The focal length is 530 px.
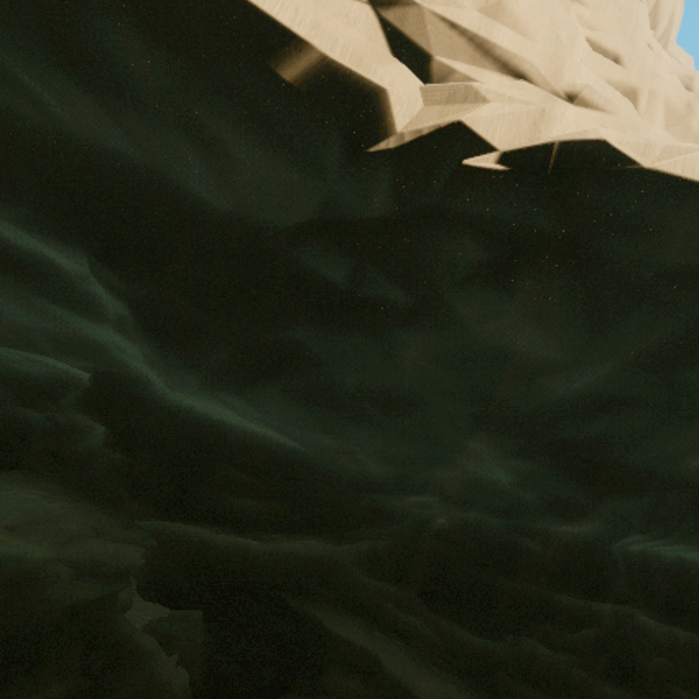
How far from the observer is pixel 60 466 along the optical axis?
456 inches

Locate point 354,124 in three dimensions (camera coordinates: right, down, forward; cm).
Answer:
(5, -193, 436)

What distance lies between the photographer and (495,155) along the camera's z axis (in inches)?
161

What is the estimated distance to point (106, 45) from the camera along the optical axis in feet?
13.4

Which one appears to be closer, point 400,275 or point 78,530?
point 400,275

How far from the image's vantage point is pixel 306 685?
12722mm

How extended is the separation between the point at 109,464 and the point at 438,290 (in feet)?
24.5

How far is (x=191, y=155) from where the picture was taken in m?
4.92

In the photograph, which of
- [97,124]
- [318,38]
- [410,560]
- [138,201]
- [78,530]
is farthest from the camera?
[410,560]

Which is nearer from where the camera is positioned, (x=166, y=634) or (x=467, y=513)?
(x=467, y=513)

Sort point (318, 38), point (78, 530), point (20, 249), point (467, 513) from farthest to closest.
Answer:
point (467, 513), point (78, 530), point (20, 249), point (318, 38)

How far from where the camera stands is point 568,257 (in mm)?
4221

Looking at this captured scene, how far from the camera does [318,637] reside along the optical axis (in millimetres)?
13082

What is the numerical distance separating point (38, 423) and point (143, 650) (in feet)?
18.2

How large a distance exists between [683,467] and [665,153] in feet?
16.1

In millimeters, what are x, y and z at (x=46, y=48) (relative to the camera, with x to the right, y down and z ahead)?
(-2264, -2300, 4117)

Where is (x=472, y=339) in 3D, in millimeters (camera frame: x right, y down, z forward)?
(1357, -121, 5592)

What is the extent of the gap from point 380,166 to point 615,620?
934 cm

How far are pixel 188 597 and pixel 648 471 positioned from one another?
1239cm

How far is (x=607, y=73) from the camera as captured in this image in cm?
685

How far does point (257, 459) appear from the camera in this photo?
8.75 m

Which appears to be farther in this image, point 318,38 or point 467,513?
point 467,513

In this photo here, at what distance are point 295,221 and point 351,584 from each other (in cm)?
1097
